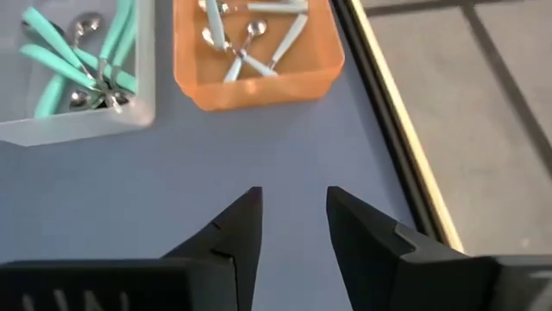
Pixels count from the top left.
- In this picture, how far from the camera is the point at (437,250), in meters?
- roughly 0.062 m
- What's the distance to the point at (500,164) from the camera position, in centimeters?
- roughly 125.5 cm
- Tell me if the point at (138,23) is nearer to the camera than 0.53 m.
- yes
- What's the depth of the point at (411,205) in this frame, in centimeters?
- roughly 31.5 cm
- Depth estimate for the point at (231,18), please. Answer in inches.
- roughly 16.0 in
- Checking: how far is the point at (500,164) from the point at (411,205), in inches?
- roughly 50.4 in
